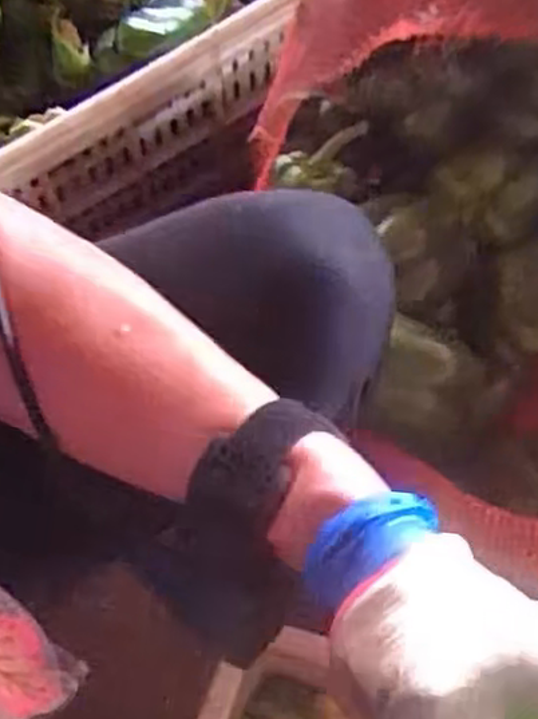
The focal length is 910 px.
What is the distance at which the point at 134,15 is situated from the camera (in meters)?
0.736

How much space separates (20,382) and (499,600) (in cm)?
21.7

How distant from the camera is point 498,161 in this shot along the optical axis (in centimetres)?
64.9

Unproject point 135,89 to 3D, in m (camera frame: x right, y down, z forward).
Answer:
(-0.101, -0.203, 0.697)

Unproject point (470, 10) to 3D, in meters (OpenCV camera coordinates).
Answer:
(0.119, -0.206, 0.555)

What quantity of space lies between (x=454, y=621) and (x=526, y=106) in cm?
42.5

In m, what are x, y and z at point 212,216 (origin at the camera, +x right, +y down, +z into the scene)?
(-0.027, -0.066, 0.427)

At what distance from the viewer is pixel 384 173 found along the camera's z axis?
686 millimetres

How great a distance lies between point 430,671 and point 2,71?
0.638 m

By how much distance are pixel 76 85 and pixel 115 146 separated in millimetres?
56

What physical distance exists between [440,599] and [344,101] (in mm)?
462

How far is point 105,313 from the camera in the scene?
0.365 meters

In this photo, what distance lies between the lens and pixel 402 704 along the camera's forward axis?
28.2cm

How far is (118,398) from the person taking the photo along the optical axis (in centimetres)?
37.0

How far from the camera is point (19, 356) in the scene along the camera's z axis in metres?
0.384

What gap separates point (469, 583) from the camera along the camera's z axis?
11.97 inches

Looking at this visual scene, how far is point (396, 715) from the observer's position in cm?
28.2
